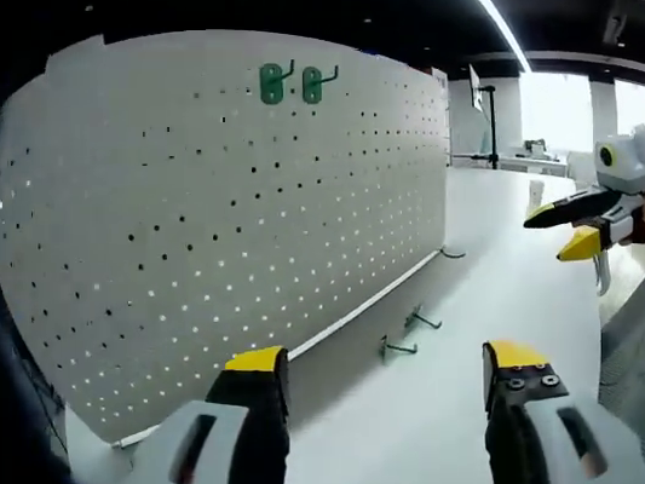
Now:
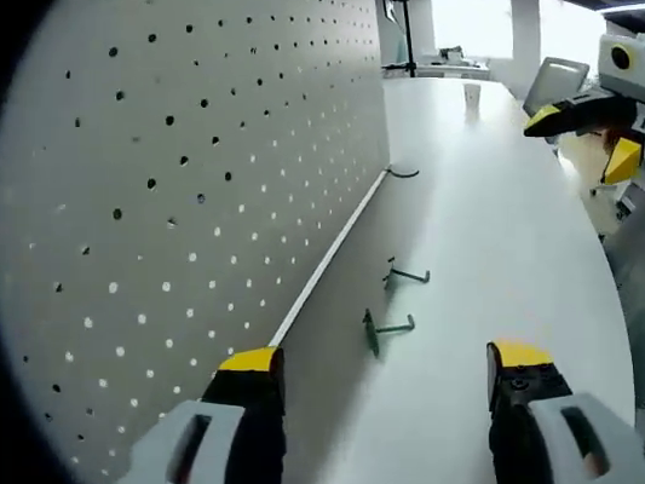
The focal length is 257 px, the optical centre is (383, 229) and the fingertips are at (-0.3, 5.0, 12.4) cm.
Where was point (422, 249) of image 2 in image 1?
[445, 307]
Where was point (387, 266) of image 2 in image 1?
[413, 310]
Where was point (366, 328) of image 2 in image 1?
[380, 345]
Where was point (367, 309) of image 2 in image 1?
[385, 335]
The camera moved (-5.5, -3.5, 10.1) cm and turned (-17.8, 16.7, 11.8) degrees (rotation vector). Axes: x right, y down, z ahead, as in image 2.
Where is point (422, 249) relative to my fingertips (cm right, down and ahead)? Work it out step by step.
Same point in image 1: (445, 307)
Lens distortion: too large to triangulate
Estimated depth: about 29.4 cm
Right of the camera: about 4.6 cm
Down from the camera: about 2.4 cm
Offset = (right, down, depth) - fingertips = (4.6, 2.4, 29.4) - (-0.3, 5.0, 12.4) = (4.9, -2.6, 17.0) cm
Is that point where the fingertips would close? no
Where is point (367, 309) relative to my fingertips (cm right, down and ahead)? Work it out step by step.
Same point in image 1: (385, 335)
Lens distortion: small
With the camera's turn undone = (385, 335) rotated by (17.8, -16.7, -11.8) degrees = (324, 257)
Shift in y = 257 - 309 = -52 px
Pixels from centre = 257 - 229 = 28 px
Depth = (focal length * move down - pixels from centre * move ahead) / shift = (257 * (-3.5) - 28 * 10.1) / (-52) = (-899.5 - 282.8) / (-52) = -1182.3 / (-52) = 22.7 cm
Right of the camera: about -1.5 cm
Down from the camera: about 7.3 cm
Offset = (right, down, depth) - fingertips = (-1.5, 7.3, 22.7) - (-0.3, 5.0, 12.4) = (-1.2, 2.3, 10.3) cm
Is that point where the fingertips would close? no
